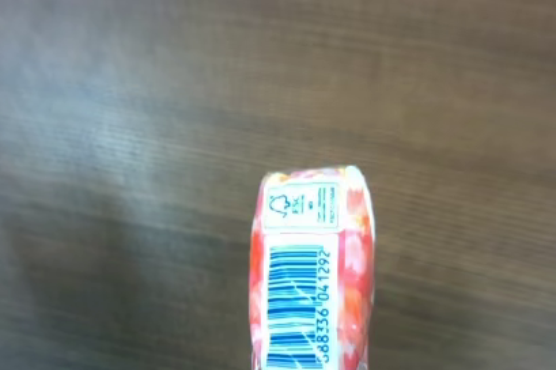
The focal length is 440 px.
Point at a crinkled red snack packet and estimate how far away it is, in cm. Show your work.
Location: (314, 230)
Endpoints: (250, 326), (367, 326)
Span in the image = 367 - 250 = 117 px
Real span: about 2.5 cm
Distance from the camera = focal length * real span / span in the image = 440 * 2.5 / 117 = 9.4 cm
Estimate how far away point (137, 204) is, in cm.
20.0
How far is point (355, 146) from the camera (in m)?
0.20
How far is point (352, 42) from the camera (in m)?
0.21
